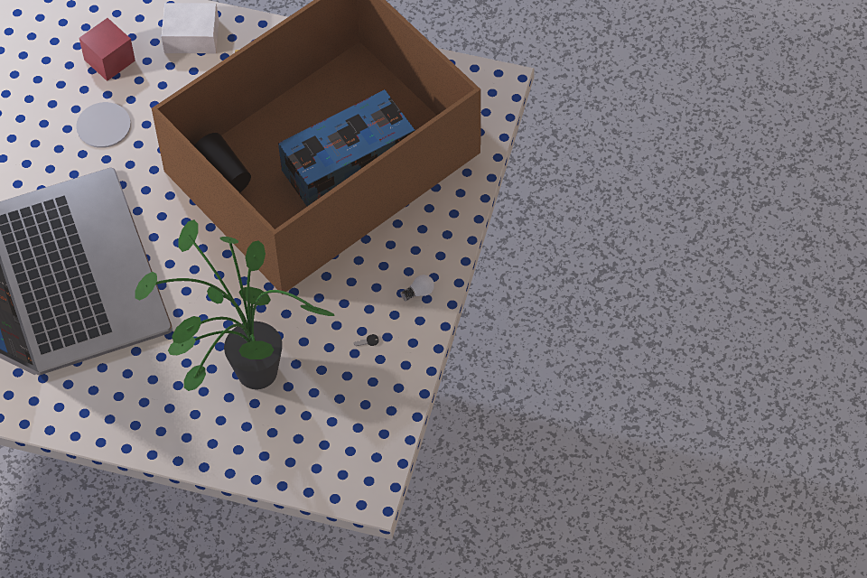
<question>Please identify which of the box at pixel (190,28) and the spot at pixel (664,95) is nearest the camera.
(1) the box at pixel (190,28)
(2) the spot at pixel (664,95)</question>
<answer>1</answer>
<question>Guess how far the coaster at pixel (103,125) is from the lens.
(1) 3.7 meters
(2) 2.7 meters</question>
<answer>1</answer>
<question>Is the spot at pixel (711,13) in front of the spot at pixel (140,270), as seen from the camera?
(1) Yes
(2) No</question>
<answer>2</answer>
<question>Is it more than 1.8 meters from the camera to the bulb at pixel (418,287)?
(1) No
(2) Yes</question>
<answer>2</answer>
